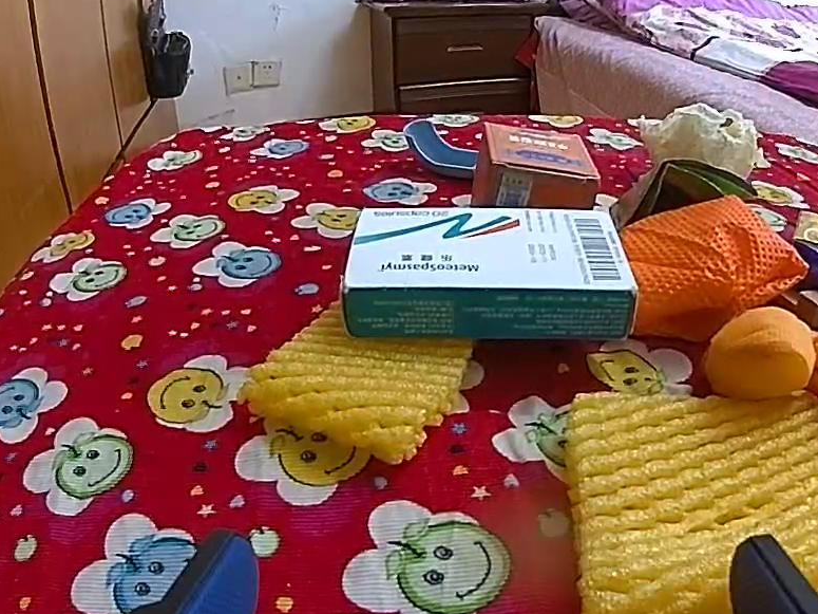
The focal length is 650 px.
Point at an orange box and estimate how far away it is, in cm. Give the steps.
Position in the image: (543, 169)
Edges: (477, 164), (599, 179)
Size in pixels = √((599 − 477)² + (179 − 164)²) = 123 px
Real size ≈ 4.8 cm
Distance from the camera = focal length × real size ÷ size in pixels = 650 × 4.8 ÷ 123 = 25.4 cm
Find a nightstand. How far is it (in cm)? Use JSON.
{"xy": [442, 55], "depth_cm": 161.2}
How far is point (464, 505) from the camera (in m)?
0.162
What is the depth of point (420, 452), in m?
0.177
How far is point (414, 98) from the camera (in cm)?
165.8
